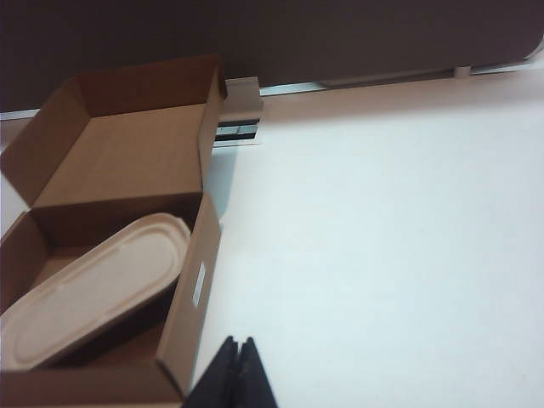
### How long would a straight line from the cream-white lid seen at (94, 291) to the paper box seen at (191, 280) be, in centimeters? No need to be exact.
That's roughly 10 cm.

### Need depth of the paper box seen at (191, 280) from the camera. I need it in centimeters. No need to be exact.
Depth: 32 cm.

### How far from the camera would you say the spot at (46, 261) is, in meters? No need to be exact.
It's about 0.43 m away.

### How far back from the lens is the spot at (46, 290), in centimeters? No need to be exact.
Close to 38 cm.

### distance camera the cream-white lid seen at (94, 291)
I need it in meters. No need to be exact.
Looks like 0.36 m.

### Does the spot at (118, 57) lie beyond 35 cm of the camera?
Yes.

